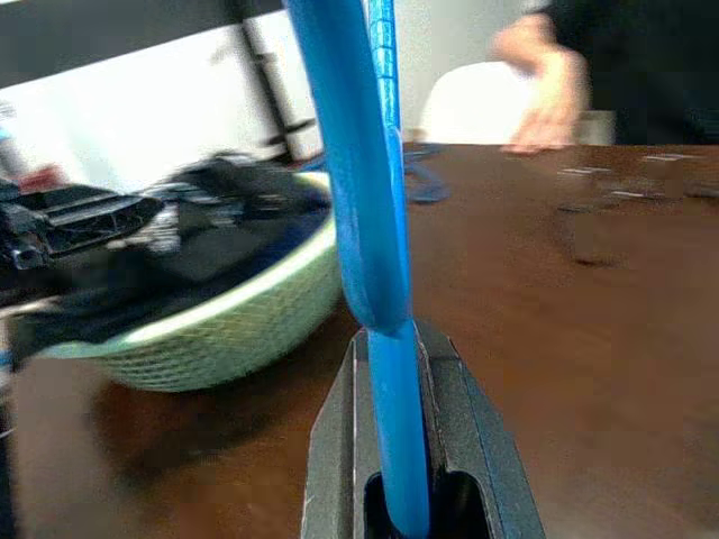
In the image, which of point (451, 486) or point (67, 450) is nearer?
point (451, 486)

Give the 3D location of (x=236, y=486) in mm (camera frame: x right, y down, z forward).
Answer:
(-63, 115, 236)

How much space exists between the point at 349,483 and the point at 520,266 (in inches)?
11.46

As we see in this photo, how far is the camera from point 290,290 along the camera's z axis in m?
0.298

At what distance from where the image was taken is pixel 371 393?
79mm

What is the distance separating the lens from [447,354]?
3.36 inches

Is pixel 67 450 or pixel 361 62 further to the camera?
pixel 67 450

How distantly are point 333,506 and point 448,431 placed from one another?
0.80 inches

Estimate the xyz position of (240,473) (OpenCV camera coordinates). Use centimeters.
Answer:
(-6.2, 11.1, 24.3)

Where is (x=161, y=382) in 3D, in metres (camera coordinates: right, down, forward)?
(-0.129, 0.077, 0.299)

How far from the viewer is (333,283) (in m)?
0.339

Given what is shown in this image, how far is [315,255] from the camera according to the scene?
0.313 metres

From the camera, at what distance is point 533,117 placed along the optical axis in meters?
0.597

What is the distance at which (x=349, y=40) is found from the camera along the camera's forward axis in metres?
0.051

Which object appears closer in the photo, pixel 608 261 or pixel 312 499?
pixel 312 499

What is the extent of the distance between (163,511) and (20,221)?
0.164 meters

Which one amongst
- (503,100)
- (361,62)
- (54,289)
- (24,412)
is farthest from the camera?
(503,100)

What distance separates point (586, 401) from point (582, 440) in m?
0.022

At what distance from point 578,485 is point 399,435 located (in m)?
0.170

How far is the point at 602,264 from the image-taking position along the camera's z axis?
0.997ft

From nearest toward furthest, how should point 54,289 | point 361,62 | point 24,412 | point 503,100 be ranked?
point 361,62 < point 54,289 < point 24,412 < point 503,100

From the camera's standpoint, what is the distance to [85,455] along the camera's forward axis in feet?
0.956

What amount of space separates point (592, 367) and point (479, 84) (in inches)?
25.71
